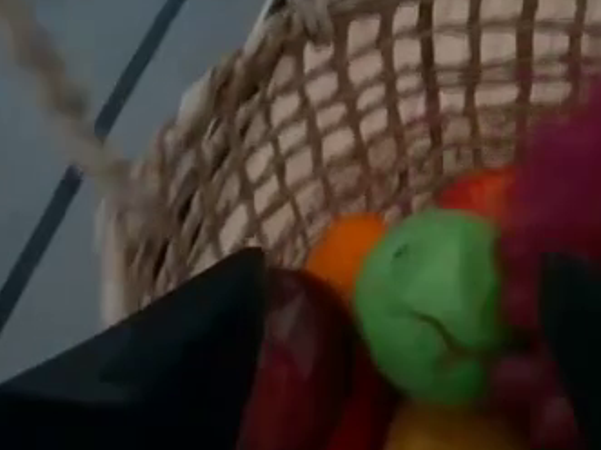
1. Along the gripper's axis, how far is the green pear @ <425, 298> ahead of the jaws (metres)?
Roughly 0.092 metres.
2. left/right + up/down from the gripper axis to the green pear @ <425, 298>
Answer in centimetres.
Move 1.4 centimetres right and 6.0 centimetres down.
